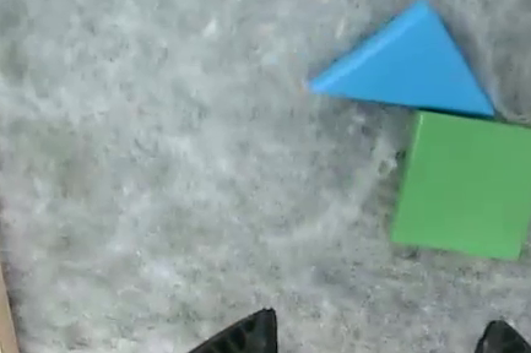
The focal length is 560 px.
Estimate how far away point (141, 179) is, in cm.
16.1
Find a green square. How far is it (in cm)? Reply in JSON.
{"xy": [472, 184], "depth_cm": 14.9}
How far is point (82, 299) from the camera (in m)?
0.174
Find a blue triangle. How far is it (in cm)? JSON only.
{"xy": [411, 64], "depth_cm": 14.0}
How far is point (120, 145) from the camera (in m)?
0.158
